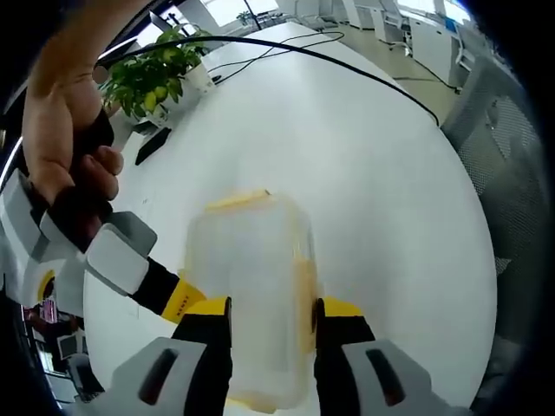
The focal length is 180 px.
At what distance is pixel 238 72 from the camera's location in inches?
19.15

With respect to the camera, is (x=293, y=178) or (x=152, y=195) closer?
(x=293, y=178)

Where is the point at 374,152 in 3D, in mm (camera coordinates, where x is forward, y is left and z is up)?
(204, -129, 80)

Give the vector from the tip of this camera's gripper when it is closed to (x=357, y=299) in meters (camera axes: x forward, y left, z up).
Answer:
(0.029, -0.084, -0.032)

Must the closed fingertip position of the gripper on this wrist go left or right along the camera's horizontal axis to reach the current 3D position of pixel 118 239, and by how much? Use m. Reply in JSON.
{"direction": "left", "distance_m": 0.070}

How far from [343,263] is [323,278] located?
0.086 ft

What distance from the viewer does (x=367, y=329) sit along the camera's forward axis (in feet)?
0.221

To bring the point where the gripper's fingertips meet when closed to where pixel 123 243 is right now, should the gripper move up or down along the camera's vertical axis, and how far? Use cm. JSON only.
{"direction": "up", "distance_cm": 3.7}

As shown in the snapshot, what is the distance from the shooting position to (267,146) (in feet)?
0.893

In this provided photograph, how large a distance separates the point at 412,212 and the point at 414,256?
48 millimetres

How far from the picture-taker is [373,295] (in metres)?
0.148

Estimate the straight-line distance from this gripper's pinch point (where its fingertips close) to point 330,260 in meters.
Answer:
0.081

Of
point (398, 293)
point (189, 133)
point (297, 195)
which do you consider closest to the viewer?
point (398, 293)

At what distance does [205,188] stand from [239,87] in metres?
0.337

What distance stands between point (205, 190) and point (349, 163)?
22.0cm

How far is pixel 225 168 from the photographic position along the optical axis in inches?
11.31

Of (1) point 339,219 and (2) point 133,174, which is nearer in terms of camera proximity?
(1) point 339,219

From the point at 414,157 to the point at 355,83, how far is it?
0.677 feet

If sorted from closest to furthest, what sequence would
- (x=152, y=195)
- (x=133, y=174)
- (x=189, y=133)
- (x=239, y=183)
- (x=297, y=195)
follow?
(x=297, y=195) → (x=239, y=183) → (x=152, y=195) → (x=189, y=133) → (x=133, y=174)

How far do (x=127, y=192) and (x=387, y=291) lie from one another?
65.7cm

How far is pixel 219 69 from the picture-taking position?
1.958ft

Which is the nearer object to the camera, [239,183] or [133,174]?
[239,183]

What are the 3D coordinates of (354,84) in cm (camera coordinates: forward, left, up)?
(27.0, -15.7, 25.6)

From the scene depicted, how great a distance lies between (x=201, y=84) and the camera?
432mm

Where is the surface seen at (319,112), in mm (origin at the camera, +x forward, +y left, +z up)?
(265, -75, 170)

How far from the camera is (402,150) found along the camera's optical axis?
0.190 metres

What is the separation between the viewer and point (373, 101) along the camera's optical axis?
9.34 inches
